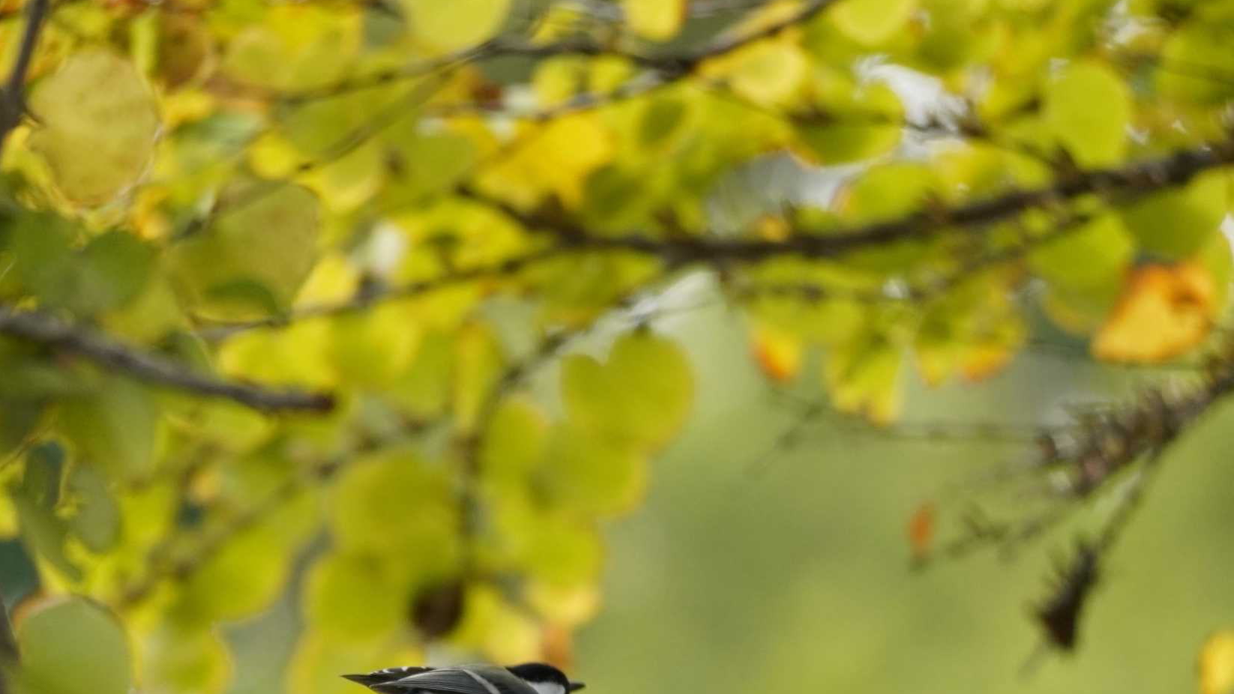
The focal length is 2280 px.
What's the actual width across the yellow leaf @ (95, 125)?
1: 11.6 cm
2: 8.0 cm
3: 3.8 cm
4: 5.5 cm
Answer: 4
